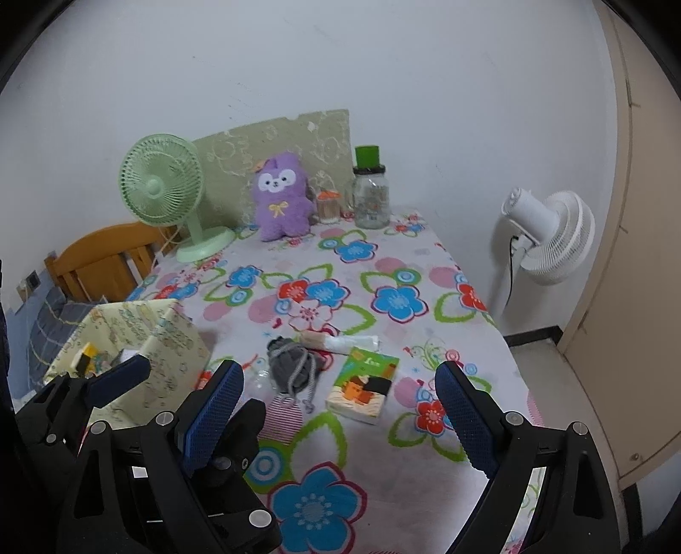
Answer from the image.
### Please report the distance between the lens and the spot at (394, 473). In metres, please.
Its depth is about 0.18 metres.

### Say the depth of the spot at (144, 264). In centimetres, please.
Roughly 74 centimetres from the viewpoint.

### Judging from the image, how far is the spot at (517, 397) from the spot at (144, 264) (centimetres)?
Roughly 104 centimetres.

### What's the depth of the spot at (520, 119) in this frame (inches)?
That's 20 inches.

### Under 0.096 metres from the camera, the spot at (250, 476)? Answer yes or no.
No

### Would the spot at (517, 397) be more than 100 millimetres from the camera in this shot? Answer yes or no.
Yes

